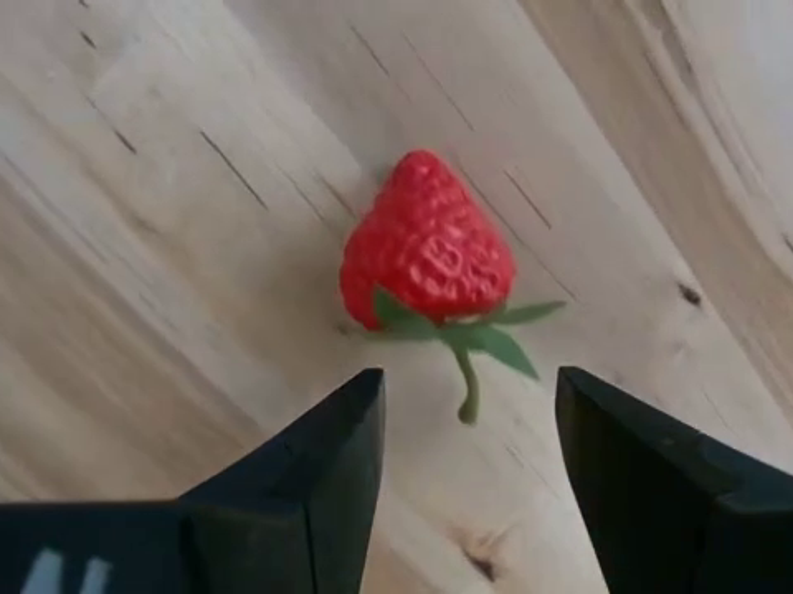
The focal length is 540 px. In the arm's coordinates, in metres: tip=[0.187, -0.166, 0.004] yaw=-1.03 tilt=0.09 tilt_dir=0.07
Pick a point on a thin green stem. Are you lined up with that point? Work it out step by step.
Thin green stem: pixel (470, 410)
Going straight down, the gripper lands at: (468, 354)
Gap right in the picture ≈ 0.001 m
Gap up in the picture ≈ -0.016 m
Picture right, in the arm's axes = (cos(yaw), sin(yaw)) = (cos(-1.03), sin(-1.03)) = (0.515, -0.857)
Picture up, in the arm's axes = (-sin(yaw), cos(yaw)) = (0.857, 0.515)
Move = gap right × picture right + gap up × picture up = 0.001 × (0.515, -0.857) + (-0.016) × (0.857, 0.515) = (-0.013, -0.009) m
Goal = tip + move = (0.187, -0.166) + (-0.013, -0.009) = (0.174, -0.175) m
Distance to move = √((-0.013)² + (-0.009)²) = 0.016 m
Lined up (within 0.02 m)? 0.016 < 0.02, so yes
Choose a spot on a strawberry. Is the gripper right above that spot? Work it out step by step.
Strawberry: pixel (428, 264)
Going straight down, the gripper lands at: (468, 354)
Gap right in the picture ≈ -0.010 m
Gap up in the picture ≈ 0.026 m
Picture right, in the arm's axes = (cos(yaw), sin(yaw)) = (cos(-1.03), sin(-1.03)) = (0.515, -0.857)
Picture up, in the arm's axes = (-sin(yaw), cos(yaw)) = (0.857, 0.515)
Move = gap right × picture right + gap up × picture up = -0.010 × (0.515, -0.857) + 0.026 × (0.857, 0.515) = (0.017, 0.022) m
Goal = tip + move = (0.187, -0.166) + (0.017, 0.022) = (0.204, -0.144) m
Distance to move = √(0.017² + 0.022²) = 0.028 m
Lined up (within 0.02 m)? 0.028 ≥ 0.02, so no
